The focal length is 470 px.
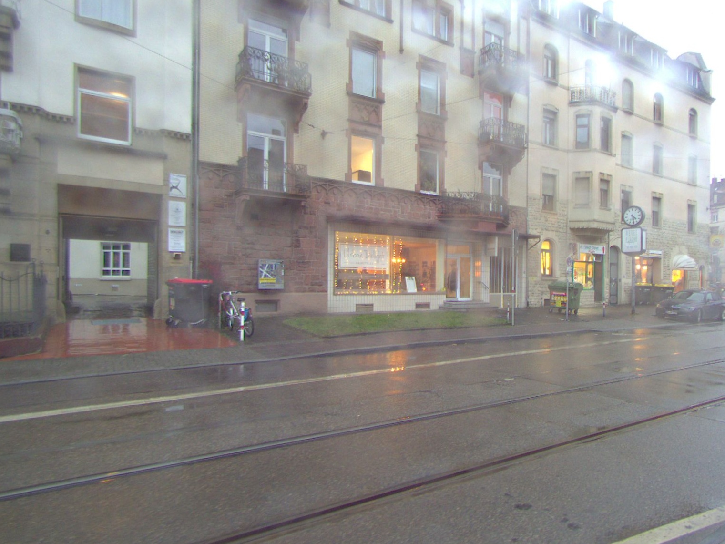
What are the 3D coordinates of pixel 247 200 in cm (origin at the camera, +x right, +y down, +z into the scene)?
(-404, -242, 1699)

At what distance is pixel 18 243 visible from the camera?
1356 centimetres

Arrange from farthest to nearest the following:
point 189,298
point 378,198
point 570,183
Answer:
1. point 570,183
2. point 378,198
3. point 189,298

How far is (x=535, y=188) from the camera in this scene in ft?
81.1

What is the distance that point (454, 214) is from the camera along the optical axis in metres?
21.2

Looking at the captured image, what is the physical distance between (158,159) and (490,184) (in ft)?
51.5

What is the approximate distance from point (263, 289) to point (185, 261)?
9.18ft

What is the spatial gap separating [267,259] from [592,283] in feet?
68.2

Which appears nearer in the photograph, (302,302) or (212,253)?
(212,253)

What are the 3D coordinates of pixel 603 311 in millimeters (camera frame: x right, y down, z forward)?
(10933, 1734, 20474)

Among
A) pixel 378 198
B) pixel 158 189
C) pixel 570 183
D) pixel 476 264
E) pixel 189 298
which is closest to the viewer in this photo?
pixel 189 298

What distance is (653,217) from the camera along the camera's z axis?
3149 cm

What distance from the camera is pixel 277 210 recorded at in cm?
1758

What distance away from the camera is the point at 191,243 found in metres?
16.1

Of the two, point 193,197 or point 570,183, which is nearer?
point 193,197

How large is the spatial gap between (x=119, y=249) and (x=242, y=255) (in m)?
23.3

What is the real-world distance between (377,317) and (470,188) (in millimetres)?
10602

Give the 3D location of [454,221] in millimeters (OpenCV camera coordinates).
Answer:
(4343, -2250, 21748)

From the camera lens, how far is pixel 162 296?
1544cm

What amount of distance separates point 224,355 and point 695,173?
124 feet

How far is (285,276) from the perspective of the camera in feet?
58.2

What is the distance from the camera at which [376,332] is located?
1246 centimetres

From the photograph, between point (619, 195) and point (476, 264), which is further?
point (619, 195)
